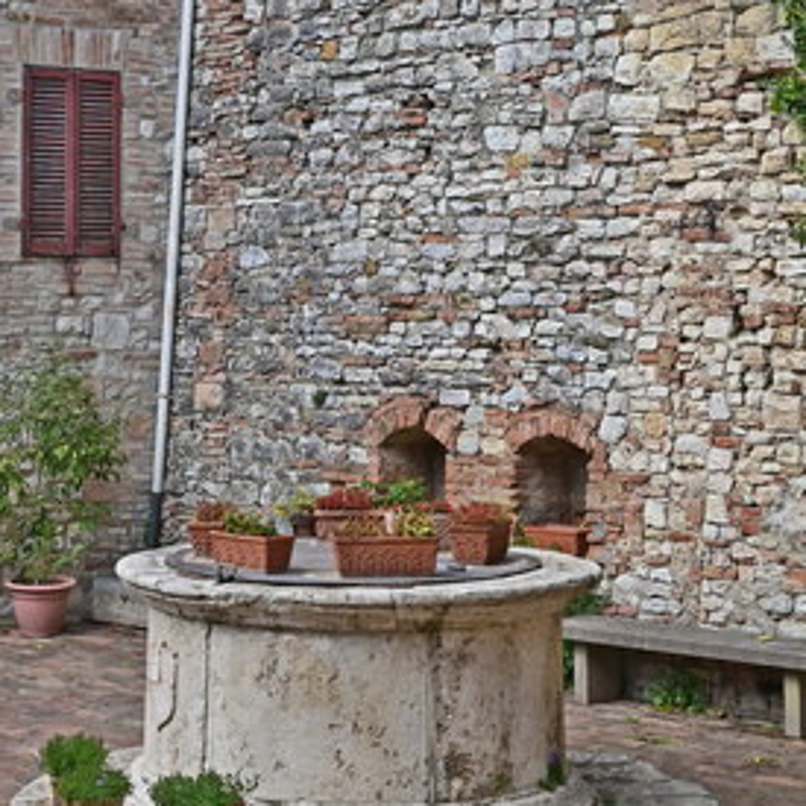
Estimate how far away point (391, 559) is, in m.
6.781
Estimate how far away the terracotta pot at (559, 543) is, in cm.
970.7
